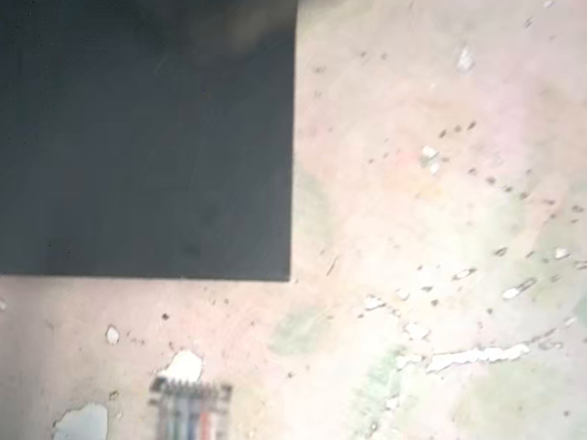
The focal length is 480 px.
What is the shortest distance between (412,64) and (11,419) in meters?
0.162

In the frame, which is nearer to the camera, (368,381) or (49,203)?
(49,203)

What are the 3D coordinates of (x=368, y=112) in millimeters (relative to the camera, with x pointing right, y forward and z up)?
(21, 165, 30)

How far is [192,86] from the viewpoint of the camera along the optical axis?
0.128 metres

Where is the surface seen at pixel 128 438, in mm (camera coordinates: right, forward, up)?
(-51, 138, -64)

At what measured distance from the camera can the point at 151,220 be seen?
0.122 meters

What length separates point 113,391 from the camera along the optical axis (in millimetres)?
137

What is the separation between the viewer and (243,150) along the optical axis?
13.0 centimetres

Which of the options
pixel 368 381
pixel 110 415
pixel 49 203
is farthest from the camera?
pixel 368 381

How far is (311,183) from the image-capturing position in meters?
0.158

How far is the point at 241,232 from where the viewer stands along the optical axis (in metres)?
0.127

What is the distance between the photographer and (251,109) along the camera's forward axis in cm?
13.1

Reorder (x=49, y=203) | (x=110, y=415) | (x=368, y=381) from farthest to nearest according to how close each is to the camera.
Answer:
(x=368, y=381) > (x=110, y=415) > (x=49, y=203)

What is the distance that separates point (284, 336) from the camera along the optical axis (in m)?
0.152

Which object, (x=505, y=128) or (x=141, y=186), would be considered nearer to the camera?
(x=141, y=186)

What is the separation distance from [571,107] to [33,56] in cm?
16.4

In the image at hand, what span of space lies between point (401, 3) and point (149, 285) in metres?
0.115

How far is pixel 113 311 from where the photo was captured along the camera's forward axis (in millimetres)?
140

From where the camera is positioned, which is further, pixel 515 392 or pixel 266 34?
pixel 515 392

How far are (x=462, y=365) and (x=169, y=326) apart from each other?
0.306 ft

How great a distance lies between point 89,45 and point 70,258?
5.2 cm

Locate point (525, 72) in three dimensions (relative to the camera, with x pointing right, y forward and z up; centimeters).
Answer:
(6.9, 17.8, 4.2)

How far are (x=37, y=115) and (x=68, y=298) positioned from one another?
52 mm
